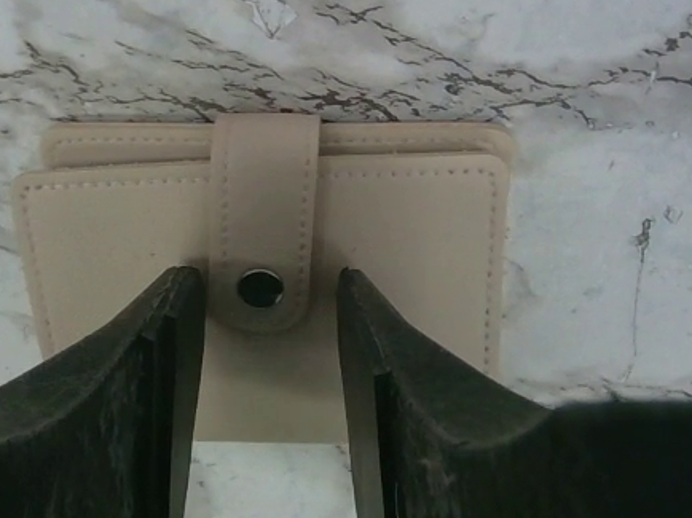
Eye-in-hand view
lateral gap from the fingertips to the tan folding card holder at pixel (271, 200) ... 0.1 cm to the right
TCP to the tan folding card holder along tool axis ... 1.1 cm
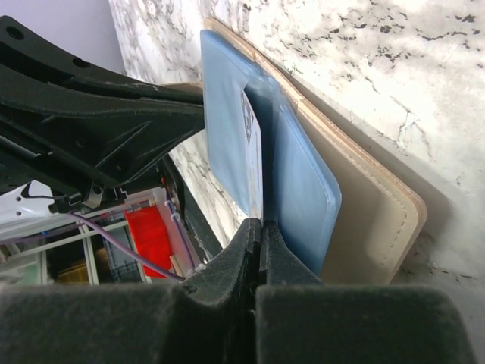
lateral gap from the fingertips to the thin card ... 0.5 cm to the left
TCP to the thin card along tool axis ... 3.1 cm
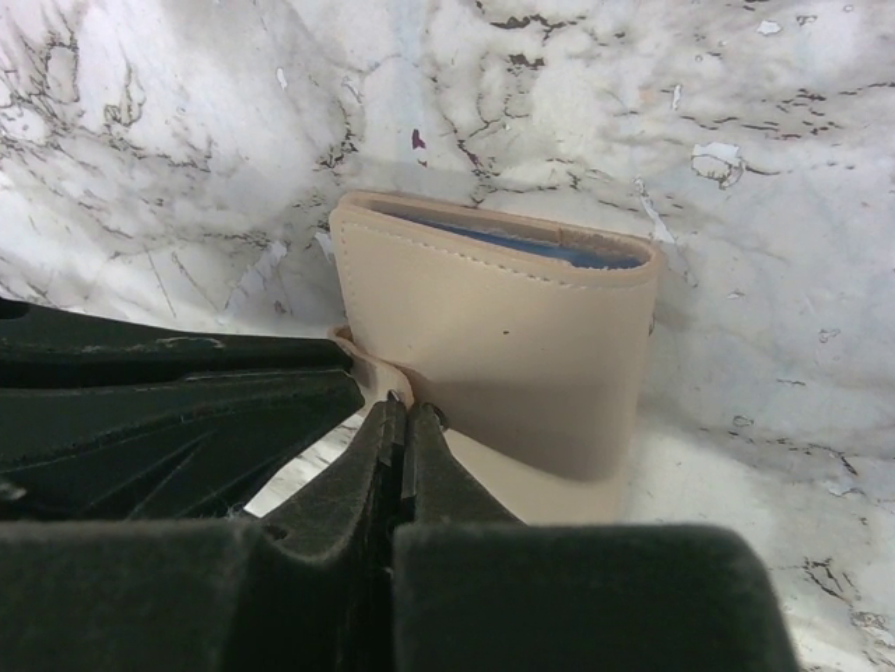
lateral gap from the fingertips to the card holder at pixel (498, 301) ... 1.9 cm to the right
